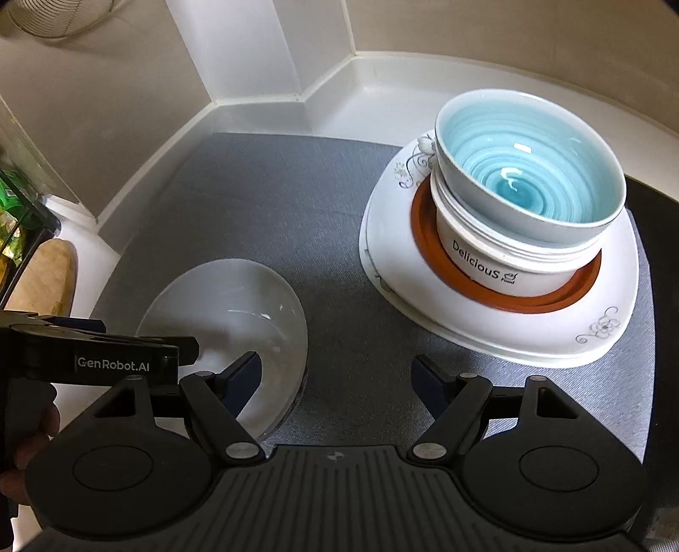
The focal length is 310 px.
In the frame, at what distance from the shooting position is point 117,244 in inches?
12.29

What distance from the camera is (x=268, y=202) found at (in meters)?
0.291

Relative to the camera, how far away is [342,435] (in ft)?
0.573

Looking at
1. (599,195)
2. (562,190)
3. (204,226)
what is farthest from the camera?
(204,226)

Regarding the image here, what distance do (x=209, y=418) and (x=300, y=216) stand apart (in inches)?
8.83

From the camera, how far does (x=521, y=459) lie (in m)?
0.049

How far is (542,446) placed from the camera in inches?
2.01

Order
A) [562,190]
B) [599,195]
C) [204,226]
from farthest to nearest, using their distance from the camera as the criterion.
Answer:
[204,226] > [562,190] > [599,195]

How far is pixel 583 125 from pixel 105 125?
43.2 centimetres

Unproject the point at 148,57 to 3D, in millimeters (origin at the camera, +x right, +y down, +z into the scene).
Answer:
(-217, -268, 255)

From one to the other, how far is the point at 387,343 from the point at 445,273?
5.7 centimetres

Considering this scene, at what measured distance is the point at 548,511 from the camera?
3.4 cm

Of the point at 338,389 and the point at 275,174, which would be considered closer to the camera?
the point at 338,389

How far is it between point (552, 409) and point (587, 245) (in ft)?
0.336

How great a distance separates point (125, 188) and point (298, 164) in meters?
0.209

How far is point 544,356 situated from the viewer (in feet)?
0.476

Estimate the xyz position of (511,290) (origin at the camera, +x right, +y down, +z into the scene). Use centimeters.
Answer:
(10.3, 0.2, 16.7)

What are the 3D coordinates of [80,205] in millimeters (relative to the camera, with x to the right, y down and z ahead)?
(-284, -91, 267)

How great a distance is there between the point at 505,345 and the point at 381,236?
0.105 meters

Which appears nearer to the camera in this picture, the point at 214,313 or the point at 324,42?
the point at 214,313

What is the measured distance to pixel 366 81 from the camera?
0.395 metres

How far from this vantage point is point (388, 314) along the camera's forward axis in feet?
0.684

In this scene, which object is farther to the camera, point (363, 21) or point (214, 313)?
point (363, 21)
